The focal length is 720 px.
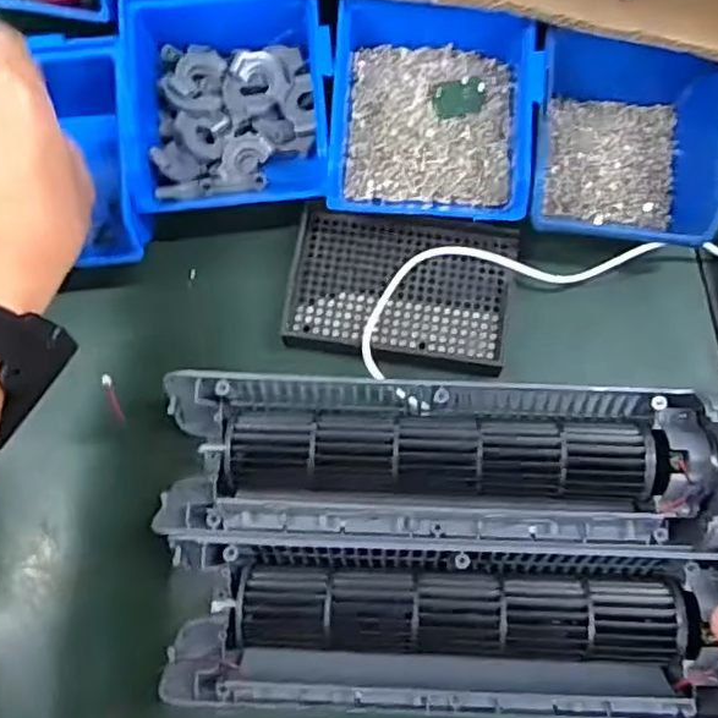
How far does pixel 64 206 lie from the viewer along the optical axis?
36.3cm

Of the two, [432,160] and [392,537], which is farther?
[432,160]

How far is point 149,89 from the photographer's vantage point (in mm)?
463

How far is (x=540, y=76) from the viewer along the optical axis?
1.377ft

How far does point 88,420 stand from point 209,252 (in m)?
0.132

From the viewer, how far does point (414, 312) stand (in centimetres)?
44.3

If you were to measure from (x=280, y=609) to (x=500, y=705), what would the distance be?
12.2cm

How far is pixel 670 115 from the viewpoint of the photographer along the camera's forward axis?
0.470 metres

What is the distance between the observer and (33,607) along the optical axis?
16.80 inches

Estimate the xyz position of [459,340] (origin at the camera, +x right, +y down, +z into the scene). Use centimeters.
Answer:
(6.1, -1.1, 43.7)

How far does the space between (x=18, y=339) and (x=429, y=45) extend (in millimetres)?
307

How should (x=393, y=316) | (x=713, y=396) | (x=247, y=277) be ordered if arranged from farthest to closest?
1. (x=247, y=277)
2. (x=393, y=316)
3. (x=713, y=396)

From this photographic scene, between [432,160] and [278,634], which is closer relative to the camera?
[278,634]

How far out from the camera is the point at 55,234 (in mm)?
356

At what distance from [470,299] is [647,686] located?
0.239 m

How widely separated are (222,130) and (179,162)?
0.035 meters

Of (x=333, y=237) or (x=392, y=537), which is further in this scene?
(x=333, y=237)

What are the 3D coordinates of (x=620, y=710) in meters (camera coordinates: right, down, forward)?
(0.132, 0.176, 0.348)

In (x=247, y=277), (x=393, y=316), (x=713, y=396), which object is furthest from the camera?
(x=247, y=277)

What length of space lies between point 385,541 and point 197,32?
0.339m

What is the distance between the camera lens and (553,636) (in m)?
0.352

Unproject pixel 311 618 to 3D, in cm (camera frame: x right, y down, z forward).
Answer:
(-2.4, 13.4, 36.8)

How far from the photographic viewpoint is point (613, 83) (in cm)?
48.1
